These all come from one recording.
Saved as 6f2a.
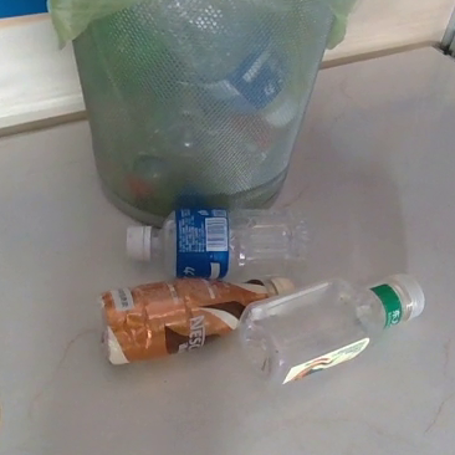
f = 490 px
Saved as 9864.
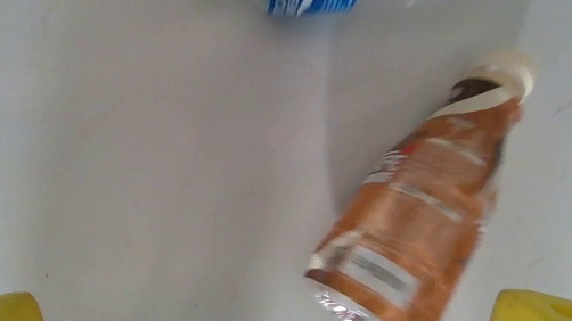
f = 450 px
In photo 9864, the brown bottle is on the right.
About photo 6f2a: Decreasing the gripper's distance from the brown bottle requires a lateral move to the left.
